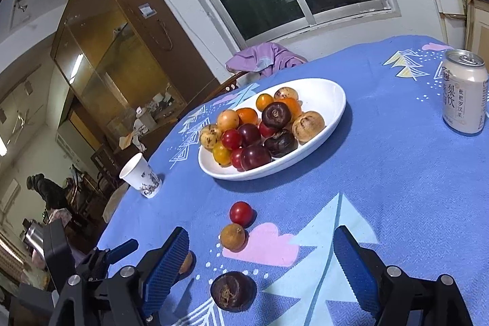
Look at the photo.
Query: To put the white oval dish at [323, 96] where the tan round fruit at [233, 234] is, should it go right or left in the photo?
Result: left
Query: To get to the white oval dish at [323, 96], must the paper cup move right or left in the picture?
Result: right
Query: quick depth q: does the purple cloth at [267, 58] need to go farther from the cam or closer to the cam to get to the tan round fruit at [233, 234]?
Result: closer
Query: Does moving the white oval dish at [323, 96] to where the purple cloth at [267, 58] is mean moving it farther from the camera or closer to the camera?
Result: farther
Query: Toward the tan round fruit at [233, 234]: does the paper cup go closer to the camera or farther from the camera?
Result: closer
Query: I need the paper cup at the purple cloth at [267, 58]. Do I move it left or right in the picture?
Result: right
